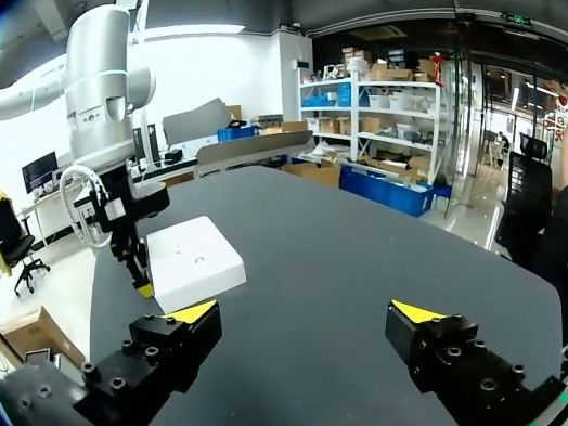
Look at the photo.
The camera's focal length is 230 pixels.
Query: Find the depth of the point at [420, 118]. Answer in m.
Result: 2.292 meters
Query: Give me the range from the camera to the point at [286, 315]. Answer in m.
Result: 0.272 meters
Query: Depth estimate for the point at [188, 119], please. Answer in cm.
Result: 281.7 centimeters
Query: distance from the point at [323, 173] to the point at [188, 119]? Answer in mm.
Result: 2053 millimeters
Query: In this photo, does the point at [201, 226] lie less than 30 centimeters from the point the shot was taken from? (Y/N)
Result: N
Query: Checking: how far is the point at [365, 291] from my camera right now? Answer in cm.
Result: 29.9 centimeters
